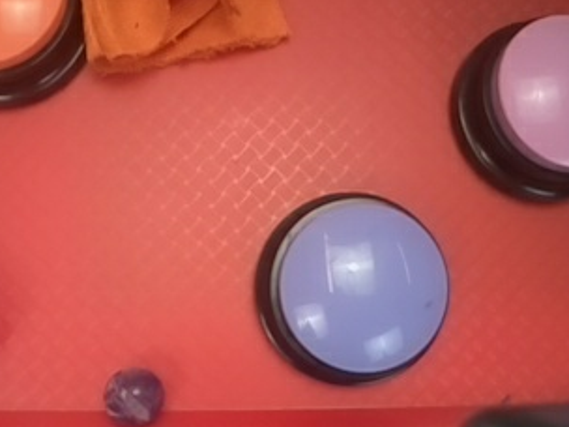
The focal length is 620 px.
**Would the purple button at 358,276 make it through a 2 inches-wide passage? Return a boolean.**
false

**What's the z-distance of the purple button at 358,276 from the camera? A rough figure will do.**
approx. 26 centimeters

